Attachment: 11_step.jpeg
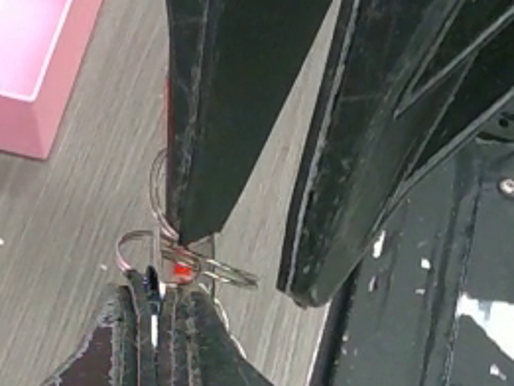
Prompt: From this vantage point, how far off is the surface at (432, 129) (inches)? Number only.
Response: 5.7

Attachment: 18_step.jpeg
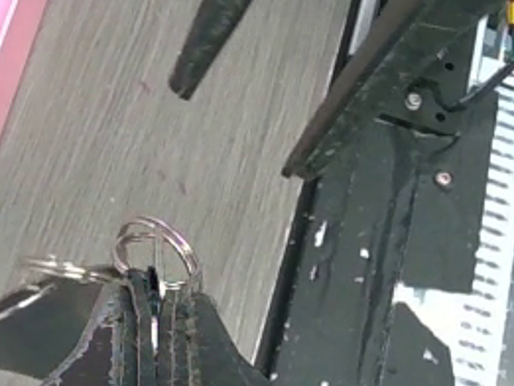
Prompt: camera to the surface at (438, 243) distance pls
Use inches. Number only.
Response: 19.1

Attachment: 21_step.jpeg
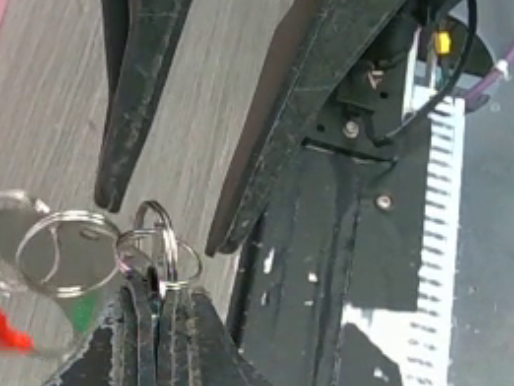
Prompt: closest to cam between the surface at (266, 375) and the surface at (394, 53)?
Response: surface at (266, 375)

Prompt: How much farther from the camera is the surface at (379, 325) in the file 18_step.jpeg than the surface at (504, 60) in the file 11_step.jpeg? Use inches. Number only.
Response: 12.1

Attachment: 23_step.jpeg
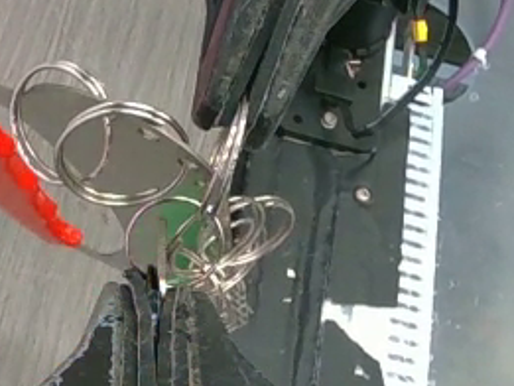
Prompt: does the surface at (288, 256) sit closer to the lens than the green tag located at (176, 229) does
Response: No.

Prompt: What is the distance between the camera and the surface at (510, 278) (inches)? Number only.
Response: 20.1

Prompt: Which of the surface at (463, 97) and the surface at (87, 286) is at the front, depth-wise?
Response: surface at (87, 286)

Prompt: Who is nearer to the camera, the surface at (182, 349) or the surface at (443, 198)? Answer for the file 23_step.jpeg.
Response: surface at (182, 349)

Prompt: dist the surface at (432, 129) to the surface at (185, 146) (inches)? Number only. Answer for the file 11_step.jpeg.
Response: 1.8

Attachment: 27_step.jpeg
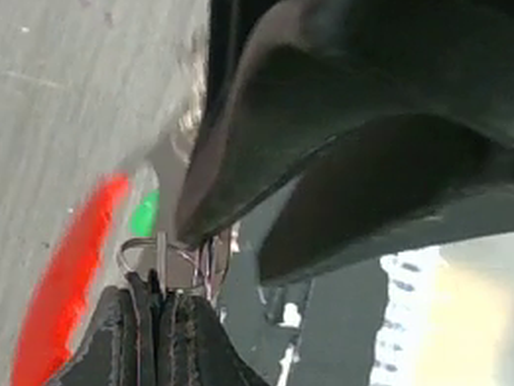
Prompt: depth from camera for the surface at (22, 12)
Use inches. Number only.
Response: 14.8

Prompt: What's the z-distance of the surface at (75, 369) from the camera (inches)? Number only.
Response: 3.9

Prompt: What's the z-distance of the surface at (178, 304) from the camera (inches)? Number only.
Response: 5.1

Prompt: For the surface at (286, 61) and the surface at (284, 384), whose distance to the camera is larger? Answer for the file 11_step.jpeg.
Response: surface at (284, 384)

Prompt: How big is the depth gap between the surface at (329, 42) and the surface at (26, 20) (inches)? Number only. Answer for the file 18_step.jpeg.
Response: 3.3

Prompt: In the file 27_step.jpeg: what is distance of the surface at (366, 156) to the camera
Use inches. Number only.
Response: 6.0

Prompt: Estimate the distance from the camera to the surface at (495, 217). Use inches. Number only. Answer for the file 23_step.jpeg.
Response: 20.8

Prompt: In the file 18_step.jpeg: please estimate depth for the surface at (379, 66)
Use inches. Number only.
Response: 5.9

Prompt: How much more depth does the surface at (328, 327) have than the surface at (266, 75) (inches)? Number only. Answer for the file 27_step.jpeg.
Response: 11.8

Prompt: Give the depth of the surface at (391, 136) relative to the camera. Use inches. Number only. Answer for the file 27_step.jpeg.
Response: 5.8

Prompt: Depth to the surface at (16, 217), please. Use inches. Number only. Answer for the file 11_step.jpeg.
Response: 17.2

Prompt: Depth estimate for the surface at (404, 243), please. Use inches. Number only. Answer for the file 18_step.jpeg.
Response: 19.0

